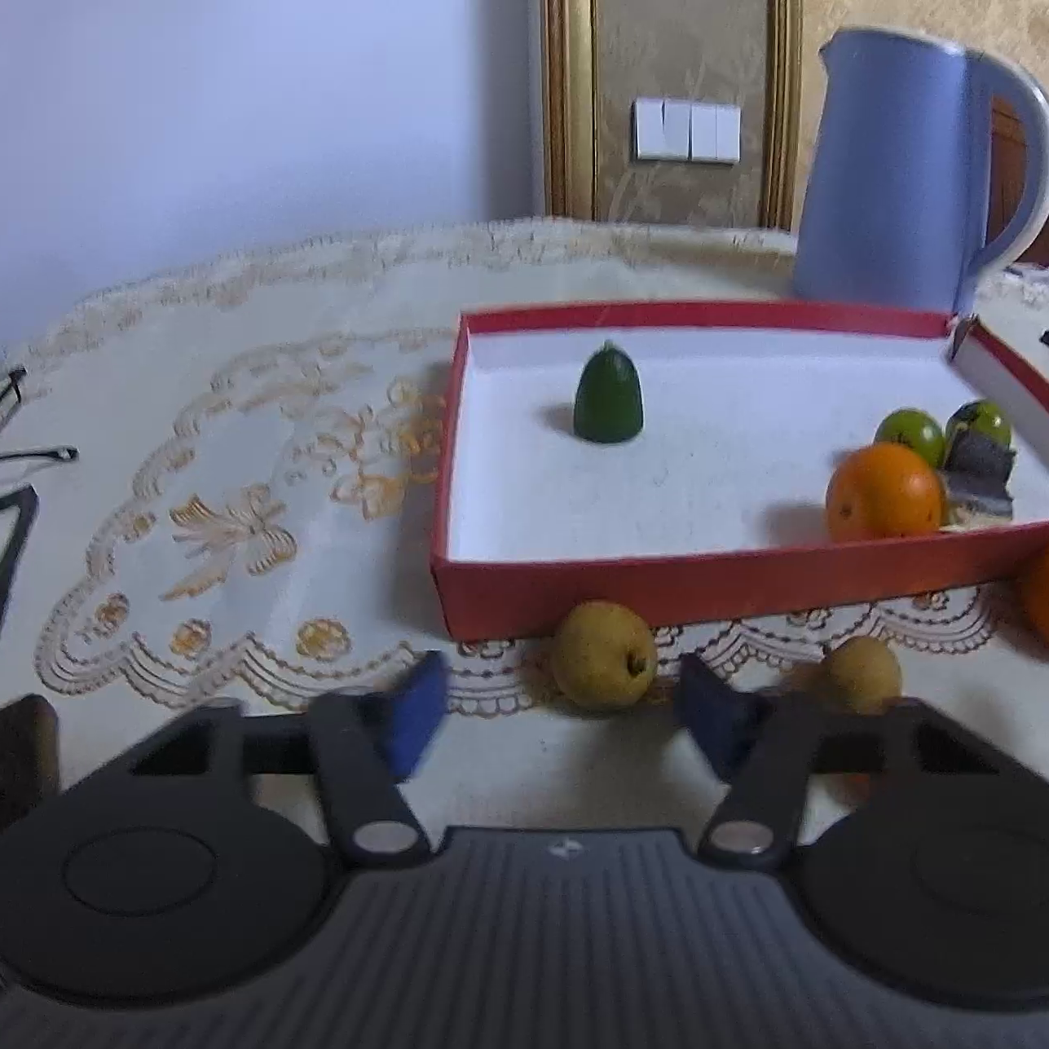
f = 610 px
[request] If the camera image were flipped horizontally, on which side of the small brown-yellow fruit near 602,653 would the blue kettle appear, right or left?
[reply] Left
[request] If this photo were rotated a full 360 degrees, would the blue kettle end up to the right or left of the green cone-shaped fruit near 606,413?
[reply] Right
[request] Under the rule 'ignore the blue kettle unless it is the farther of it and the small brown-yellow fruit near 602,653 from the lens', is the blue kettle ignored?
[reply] No
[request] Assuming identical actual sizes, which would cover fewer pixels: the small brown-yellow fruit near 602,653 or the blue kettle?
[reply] The blue kettle
